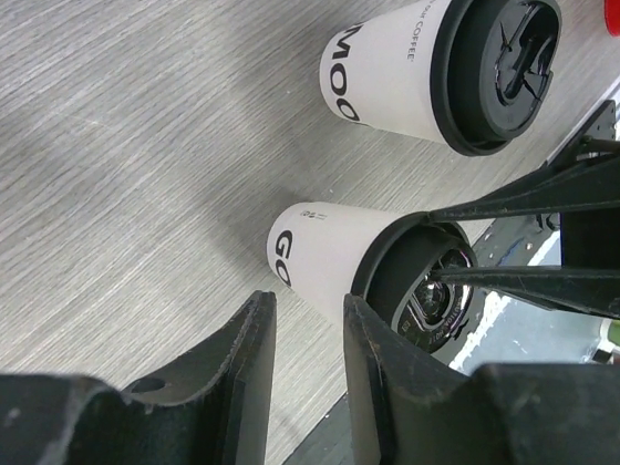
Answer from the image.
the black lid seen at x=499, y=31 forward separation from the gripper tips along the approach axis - 5 inches
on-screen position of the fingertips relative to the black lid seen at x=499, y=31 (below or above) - Below
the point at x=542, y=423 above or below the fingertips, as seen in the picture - Below
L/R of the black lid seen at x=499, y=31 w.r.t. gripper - Right
